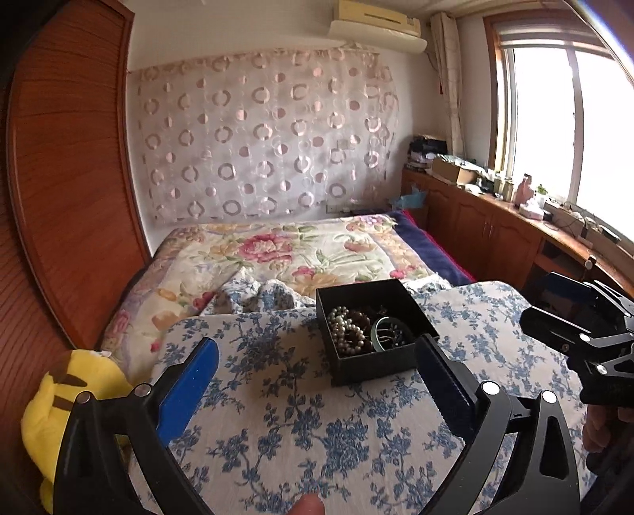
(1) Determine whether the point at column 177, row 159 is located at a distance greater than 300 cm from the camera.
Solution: No
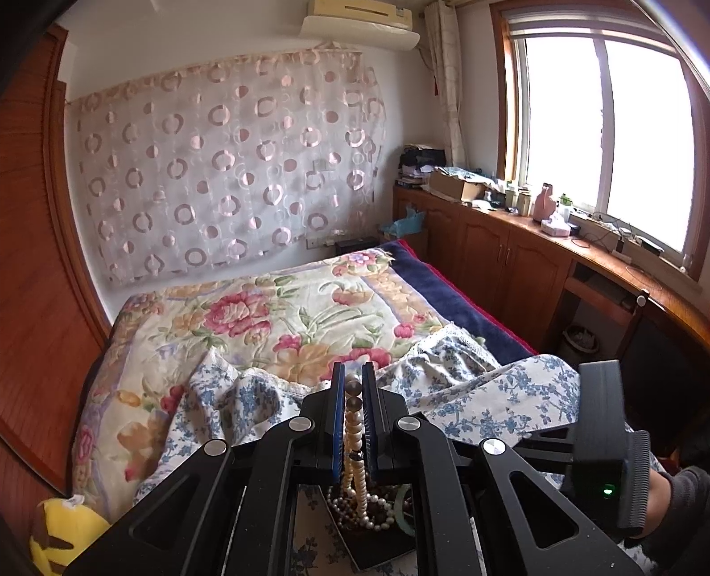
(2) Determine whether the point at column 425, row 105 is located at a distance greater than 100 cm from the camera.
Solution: Yes
